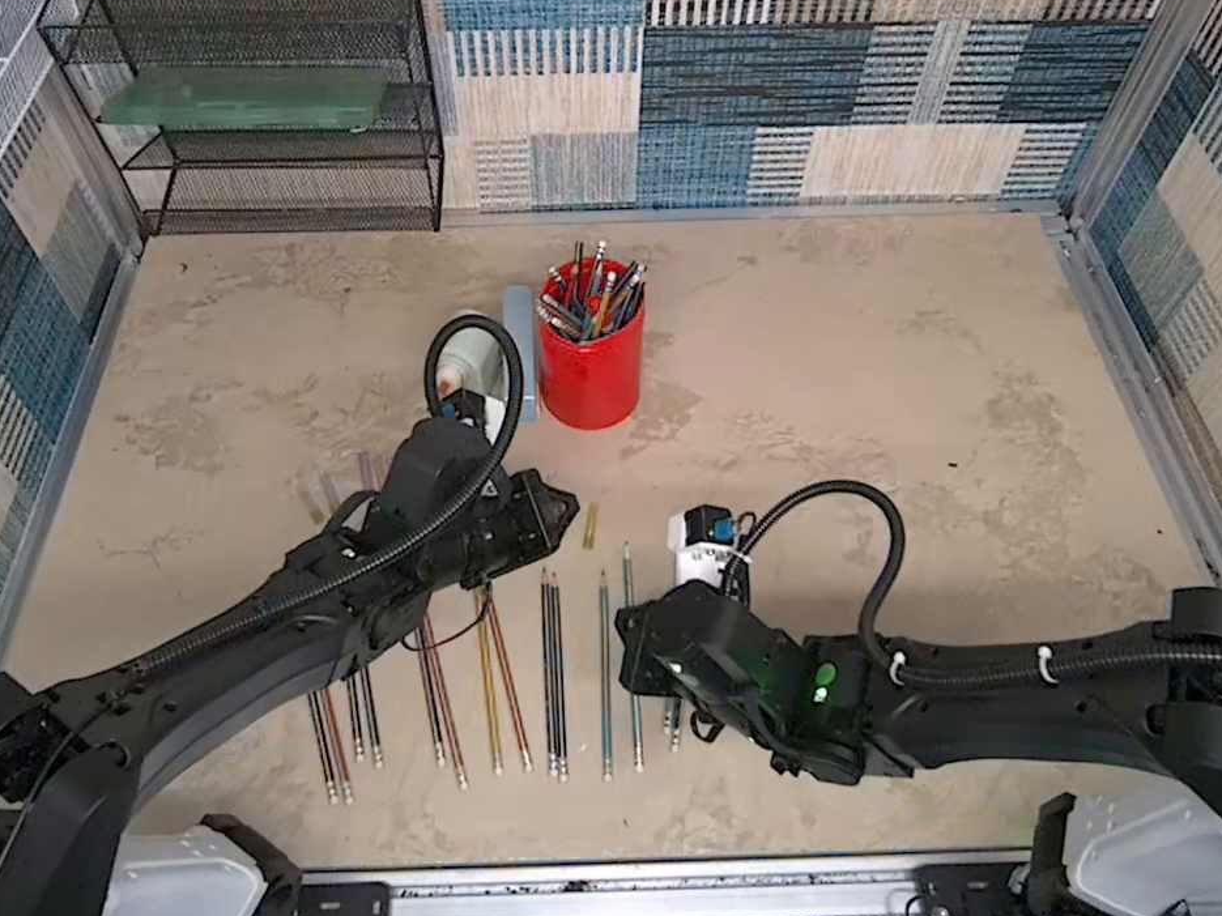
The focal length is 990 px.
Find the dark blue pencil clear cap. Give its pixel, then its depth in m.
(543, 574), 0.942 m
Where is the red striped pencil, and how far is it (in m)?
(340, 762), 0.831 m
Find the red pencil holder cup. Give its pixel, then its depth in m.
(591, 309), 0.964 m
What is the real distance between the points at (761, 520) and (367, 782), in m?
0.395
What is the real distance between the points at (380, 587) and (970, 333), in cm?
76.9
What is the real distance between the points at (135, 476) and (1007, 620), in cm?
86.6
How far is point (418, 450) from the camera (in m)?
0.656
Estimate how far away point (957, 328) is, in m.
1.118
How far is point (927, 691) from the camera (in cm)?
57.3
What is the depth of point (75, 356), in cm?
114.4
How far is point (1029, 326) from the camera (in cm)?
112.5
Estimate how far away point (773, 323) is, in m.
1.120
